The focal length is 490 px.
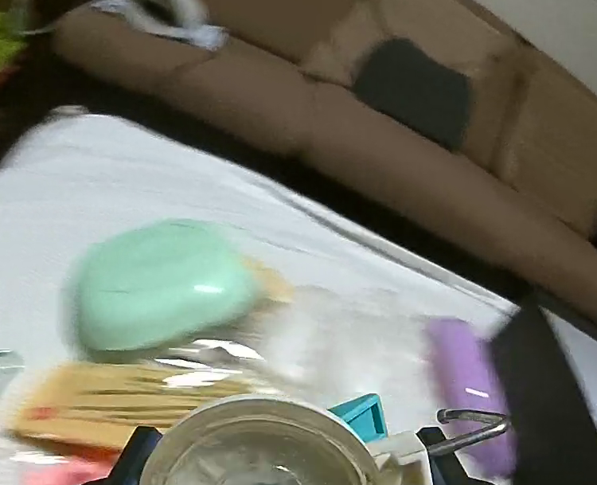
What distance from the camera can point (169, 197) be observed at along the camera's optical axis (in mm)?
490

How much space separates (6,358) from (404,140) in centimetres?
113.2

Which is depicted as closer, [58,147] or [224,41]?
[58,147]

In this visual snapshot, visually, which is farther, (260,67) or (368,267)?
(260,67)

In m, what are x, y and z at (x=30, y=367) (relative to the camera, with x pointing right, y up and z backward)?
(-0.166, -0.073, -0.265)

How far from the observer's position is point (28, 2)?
94.3 cm

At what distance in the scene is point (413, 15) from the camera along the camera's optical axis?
136.0 cm

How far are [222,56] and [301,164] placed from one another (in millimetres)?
324

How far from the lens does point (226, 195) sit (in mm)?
539

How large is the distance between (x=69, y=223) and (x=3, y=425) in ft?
0.672

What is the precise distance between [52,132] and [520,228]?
1132 mm

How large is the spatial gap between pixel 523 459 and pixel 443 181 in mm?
853

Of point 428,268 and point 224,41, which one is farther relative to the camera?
point 224,41

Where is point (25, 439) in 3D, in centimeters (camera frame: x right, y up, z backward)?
(-15.1, -10.4, -22.5)

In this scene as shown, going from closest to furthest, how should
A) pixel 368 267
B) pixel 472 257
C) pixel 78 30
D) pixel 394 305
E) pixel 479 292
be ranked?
pixel 394 305 < pixel 368 267 < pixel 479 292 < pixel 78 30 < pixel 472 257

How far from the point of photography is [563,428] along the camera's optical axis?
0.349m

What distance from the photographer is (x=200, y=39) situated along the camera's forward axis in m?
1.067

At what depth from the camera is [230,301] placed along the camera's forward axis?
0.993 ft

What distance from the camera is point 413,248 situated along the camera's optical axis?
1.162 m

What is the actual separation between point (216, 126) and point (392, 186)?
0.406 metres

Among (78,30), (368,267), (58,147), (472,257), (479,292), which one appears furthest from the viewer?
(472,257)

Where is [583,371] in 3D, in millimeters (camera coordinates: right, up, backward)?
(360, -150, -529)

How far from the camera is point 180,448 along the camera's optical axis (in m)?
0.087
